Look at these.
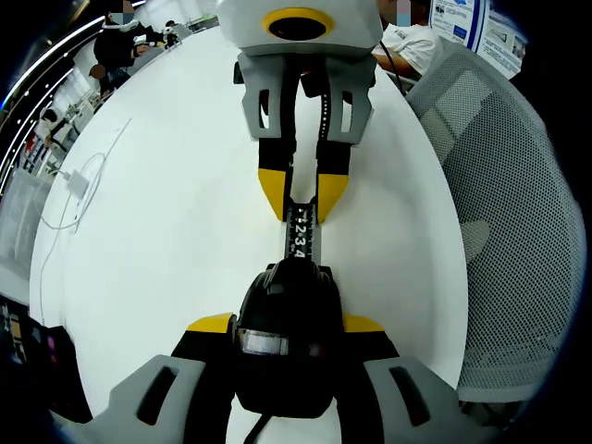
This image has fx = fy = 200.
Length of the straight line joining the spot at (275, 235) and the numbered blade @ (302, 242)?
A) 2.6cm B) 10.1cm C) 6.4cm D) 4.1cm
A)

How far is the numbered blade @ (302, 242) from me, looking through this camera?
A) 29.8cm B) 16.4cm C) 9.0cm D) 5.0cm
B)

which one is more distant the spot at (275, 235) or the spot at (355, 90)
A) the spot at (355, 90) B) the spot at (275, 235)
B)

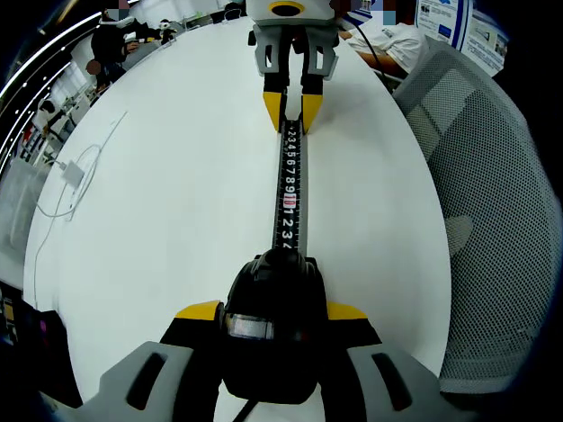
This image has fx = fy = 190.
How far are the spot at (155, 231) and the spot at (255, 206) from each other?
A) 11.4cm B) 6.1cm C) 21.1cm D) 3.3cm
A)

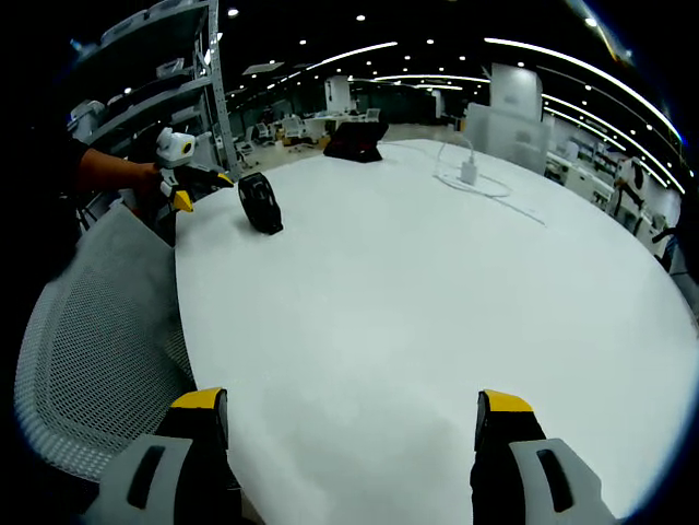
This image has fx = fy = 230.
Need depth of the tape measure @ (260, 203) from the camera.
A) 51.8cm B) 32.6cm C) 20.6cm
B)

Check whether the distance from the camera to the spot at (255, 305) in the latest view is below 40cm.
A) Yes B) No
A)

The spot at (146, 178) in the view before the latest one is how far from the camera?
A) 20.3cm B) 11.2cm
A)

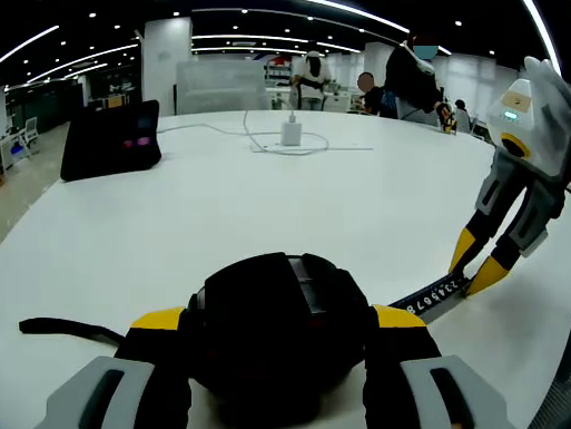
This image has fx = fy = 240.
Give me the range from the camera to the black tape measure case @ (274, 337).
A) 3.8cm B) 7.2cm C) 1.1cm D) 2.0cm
B)

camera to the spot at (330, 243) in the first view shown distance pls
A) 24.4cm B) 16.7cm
B)

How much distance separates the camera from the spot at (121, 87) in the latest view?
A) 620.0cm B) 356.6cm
B)

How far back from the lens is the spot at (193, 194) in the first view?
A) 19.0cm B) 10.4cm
A)

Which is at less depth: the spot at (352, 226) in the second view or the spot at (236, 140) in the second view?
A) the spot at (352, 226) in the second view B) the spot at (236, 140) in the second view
A)

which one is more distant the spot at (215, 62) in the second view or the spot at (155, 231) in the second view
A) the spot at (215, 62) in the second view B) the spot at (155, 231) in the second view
A)

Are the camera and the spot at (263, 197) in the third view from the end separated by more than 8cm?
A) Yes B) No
A)

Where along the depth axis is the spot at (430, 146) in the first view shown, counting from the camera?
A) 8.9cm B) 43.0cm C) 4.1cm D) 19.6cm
D)

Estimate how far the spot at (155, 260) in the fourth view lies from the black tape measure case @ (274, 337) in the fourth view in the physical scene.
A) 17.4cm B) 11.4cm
A)

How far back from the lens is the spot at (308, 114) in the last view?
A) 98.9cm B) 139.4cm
A)

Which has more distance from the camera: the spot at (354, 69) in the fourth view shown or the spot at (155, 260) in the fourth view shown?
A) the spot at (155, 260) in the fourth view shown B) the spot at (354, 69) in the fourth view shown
B)

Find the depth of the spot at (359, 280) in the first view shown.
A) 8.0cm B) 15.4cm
B)

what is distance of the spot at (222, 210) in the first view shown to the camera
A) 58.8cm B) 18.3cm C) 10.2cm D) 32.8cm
B)

